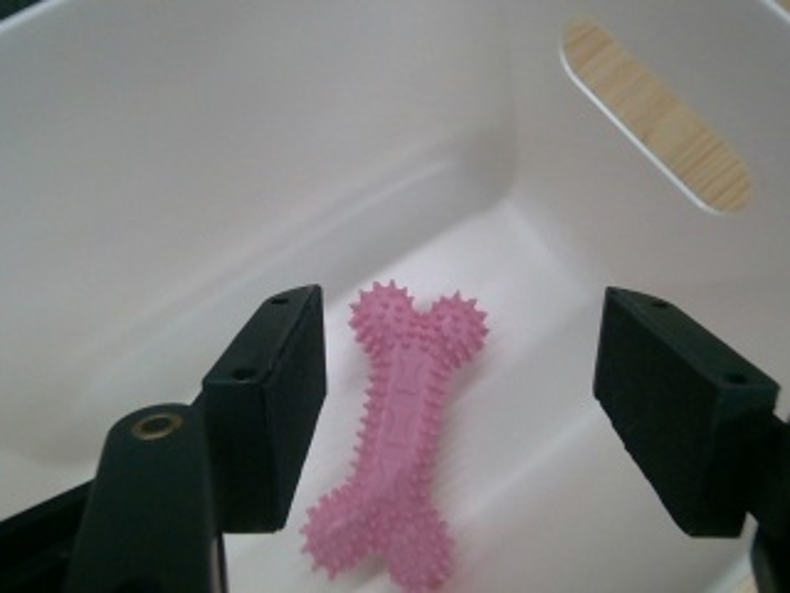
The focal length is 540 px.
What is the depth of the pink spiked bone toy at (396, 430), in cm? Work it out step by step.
True size ≈ 9.1 cm
Opposite edges: (376, 551), (417, 313)
Size in pixels = sqrt((417 - 376)^2 + (551 - 313)^2) = 242 px
Depth = focal length * true size / size in pixels = 540 * 9.1 / 242 = 20.3 cm
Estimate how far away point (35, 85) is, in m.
0.142
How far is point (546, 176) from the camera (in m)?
0.240
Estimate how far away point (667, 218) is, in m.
0.192
